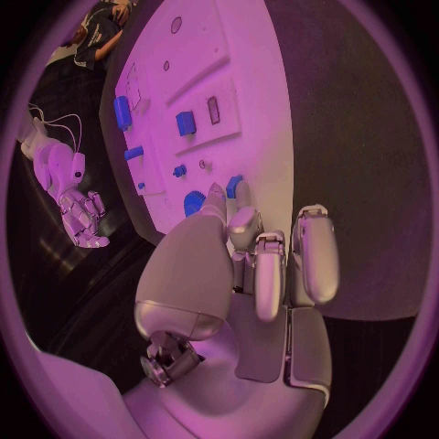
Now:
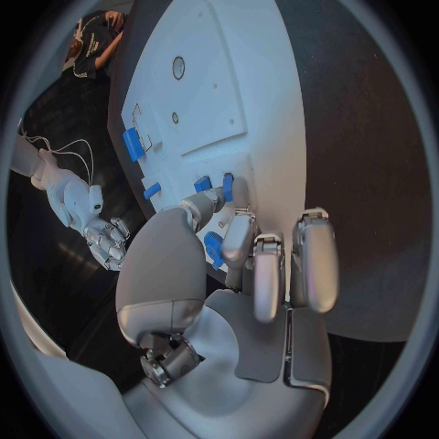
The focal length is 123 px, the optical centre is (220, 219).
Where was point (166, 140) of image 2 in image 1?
[155, 94]
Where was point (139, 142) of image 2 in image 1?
[128, 106]
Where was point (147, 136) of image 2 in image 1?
[137, 92]
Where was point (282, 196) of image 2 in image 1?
[269, 112]
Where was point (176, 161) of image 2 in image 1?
[162, 113]
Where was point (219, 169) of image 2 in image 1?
[203, 97]
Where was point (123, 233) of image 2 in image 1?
[97, 208]
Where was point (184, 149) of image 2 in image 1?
[170, 92]
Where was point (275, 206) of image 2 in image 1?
[263, 126]
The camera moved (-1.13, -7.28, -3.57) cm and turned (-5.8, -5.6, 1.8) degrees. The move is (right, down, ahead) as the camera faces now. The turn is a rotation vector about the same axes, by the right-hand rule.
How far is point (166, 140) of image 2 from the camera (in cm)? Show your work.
Match in image 1: (155, 94)
Lens distortion: too large to triangulate
Depth ≈ 17.4 cm
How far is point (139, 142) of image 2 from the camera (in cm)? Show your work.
Match in image 1: (128, 106)
Lens distortion: too large to triangulate
Depth ≈ 22.0 cm
